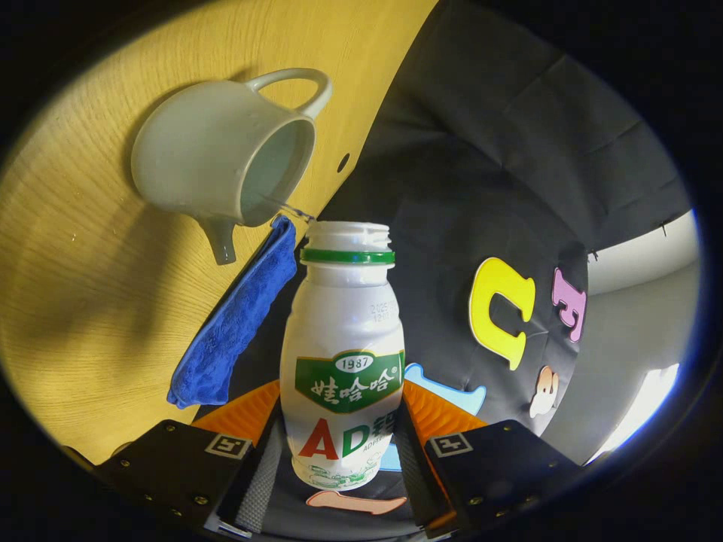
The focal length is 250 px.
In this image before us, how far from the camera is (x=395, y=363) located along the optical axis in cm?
8.5

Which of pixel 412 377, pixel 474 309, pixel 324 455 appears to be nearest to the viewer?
pixel 324 455

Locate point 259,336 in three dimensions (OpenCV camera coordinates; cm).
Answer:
(-20.2, 14.8, 43.1)

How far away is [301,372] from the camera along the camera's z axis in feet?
0.258

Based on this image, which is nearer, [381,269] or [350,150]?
[381,269]

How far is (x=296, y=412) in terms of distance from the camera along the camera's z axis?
0.082m

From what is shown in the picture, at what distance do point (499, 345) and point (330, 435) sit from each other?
0.621 meters

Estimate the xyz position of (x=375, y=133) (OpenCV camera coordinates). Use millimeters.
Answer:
(50, -446, 581)

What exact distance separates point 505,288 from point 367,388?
668mm

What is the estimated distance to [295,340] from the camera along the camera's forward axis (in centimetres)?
8.3

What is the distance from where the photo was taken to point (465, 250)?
614 millimetres

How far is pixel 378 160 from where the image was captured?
0.605 metres

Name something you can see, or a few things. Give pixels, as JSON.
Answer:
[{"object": "blue cloth coaster", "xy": [235, 324]}, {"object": "white water bottle", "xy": [343, 339]}, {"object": "open white teapot", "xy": [220, 162]}]

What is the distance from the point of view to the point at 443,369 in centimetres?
47.9

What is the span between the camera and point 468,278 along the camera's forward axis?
58.1 centimetres

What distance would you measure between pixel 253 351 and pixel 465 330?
0.482 metres

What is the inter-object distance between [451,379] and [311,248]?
1.766 ft

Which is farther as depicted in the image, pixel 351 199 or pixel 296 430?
pixel 351 199
